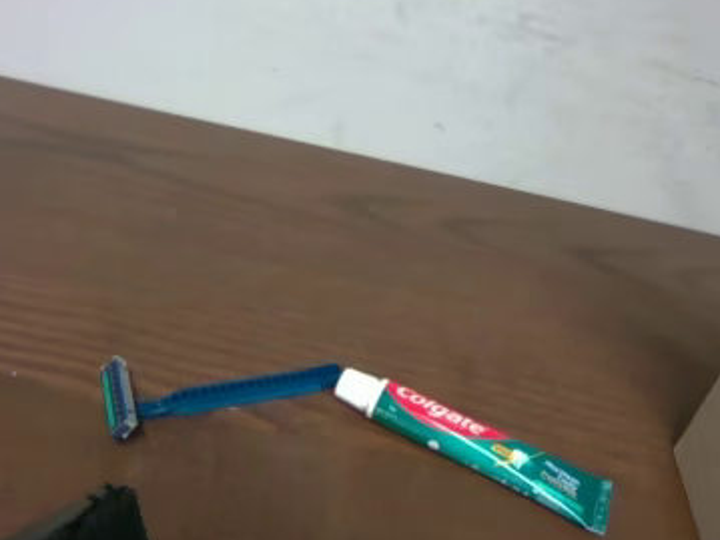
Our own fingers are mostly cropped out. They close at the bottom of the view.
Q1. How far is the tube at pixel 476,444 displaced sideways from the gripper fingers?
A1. Looks like 1.8 centimetres to the right.

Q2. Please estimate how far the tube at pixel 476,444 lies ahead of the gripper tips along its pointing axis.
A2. That'd be 17.9 centimetres.

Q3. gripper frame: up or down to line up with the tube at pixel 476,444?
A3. The gripper should go down.

